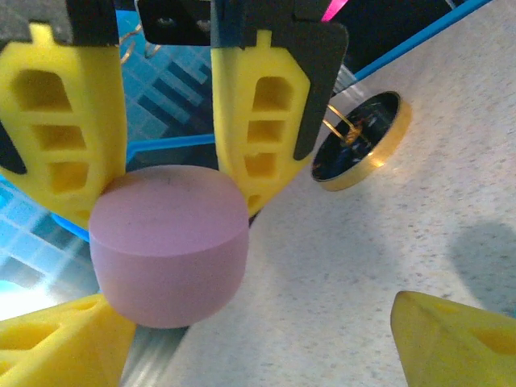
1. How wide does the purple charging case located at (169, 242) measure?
3.7cm
